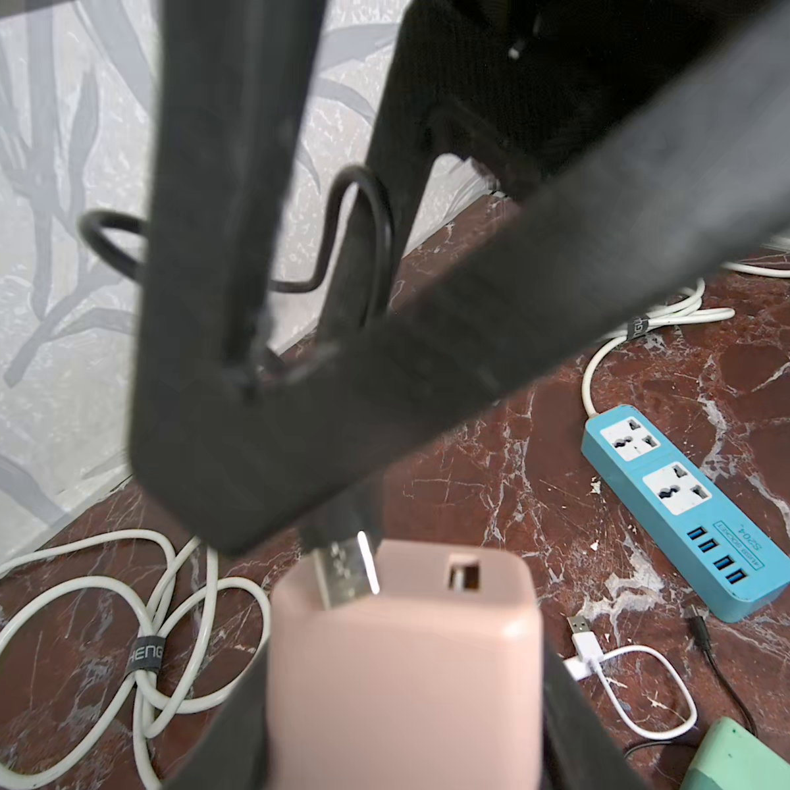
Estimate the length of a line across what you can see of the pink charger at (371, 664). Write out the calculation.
True size ≈ 3.8 cm
Opposite edges: (269, 664), (540, 664)
Size in the image = 540 - 269 = 271 px
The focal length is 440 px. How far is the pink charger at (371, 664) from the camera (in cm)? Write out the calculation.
Depth = focal length · true size / size in the image = 440 · 3.8 / 271 = 6.2 cm
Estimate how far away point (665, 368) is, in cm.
44.6
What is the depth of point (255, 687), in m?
0.074
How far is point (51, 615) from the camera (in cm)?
38.4
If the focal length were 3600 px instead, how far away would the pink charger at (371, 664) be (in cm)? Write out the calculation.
Depth = focal length · true size / size in the image = 3600 · 3.8 / 271 = 50.5 cm
